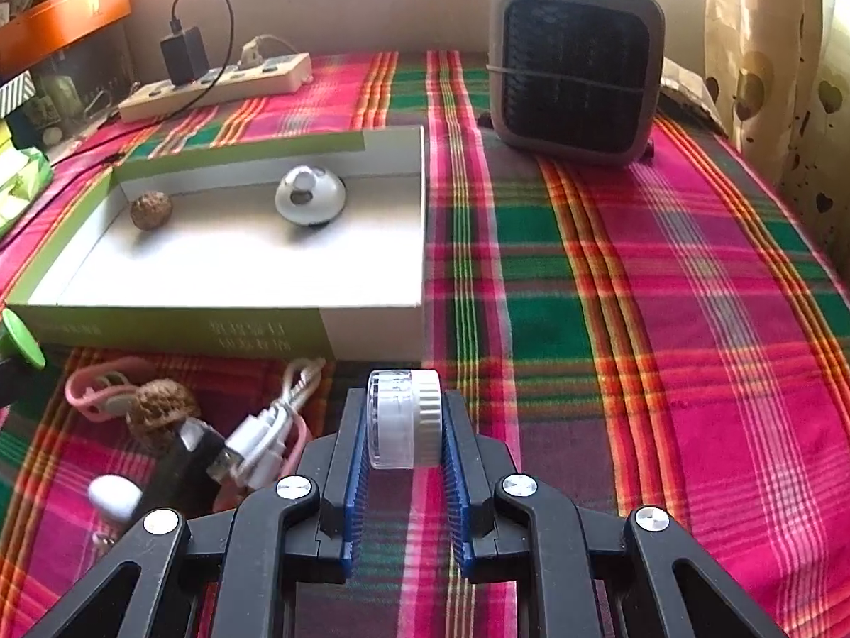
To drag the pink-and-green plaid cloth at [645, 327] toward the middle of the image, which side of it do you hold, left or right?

Left.

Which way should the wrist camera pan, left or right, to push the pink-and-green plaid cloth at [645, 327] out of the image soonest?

Left.

